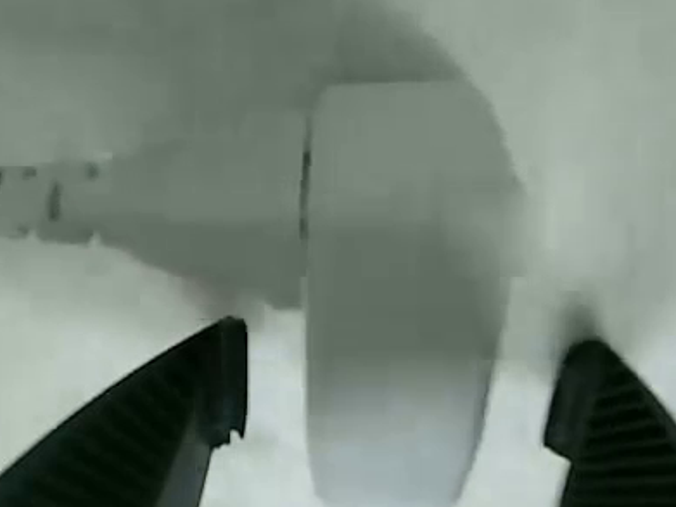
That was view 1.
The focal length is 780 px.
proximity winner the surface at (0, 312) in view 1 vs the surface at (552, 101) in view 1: the surface at (552, 101) in view 1
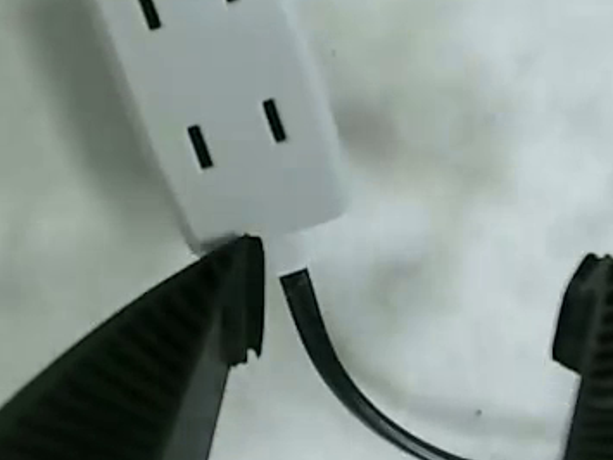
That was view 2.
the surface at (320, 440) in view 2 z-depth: 15.3 centimeters
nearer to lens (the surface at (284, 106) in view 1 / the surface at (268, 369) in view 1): the surface at (284, 106) in view 1
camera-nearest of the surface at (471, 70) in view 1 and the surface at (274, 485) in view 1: the surface at (471, 70) in view 1
